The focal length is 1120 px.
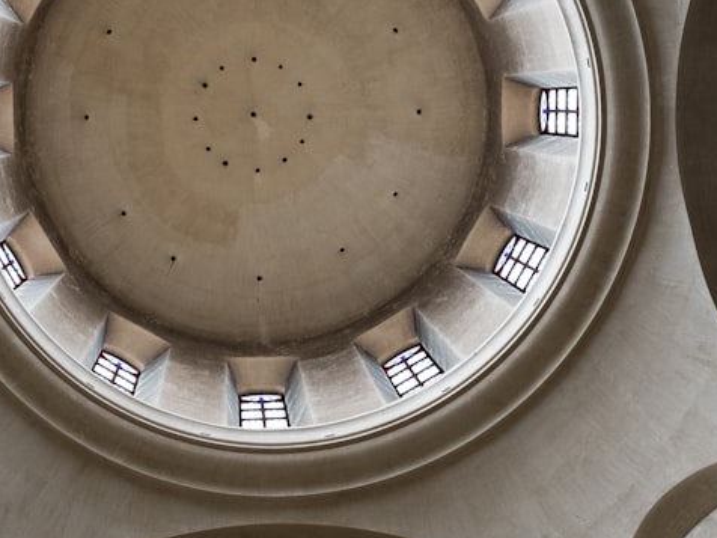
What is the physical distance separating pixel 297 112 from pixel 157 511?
770cm

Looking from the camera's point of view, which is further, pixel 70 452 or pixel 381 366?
pixel 381 366

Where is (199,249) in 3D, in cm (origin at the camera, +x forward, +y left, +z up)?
(1774, 253, 31)

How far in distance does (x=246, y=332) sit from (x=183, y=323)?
99 centimetres

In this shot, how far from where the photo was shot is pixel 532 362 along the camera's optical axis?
1246 cm

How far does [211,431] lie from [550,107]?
680 cm

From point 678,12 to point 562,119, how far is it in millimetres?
4420

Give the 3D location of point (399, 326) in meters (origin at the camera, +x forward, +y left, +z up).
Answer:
(17.28, -0.62, -0.85)

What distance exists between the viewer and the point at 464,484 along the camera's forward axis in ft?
40.6

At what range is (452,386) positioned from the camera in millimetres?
12726

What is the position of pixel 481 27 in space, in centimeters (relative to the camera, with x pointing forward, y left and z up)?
(1722, -189, 372)

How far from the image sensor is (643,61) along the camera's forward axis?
37.6 feet

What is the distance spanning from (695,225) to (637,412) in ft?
6.64

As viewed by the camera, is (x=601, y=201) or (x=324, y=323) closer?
(x=601, y=201)

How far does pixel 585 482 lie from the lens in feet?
39.6

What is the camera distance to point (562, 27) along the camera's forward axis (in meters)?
14.5

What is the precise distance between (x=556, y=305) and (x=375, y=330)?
5309 millimetres

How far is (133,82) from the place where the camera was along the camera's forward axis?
56.6 ft

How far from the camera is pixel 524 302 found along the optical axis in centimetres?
1312

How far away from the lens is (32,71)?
16678 mm
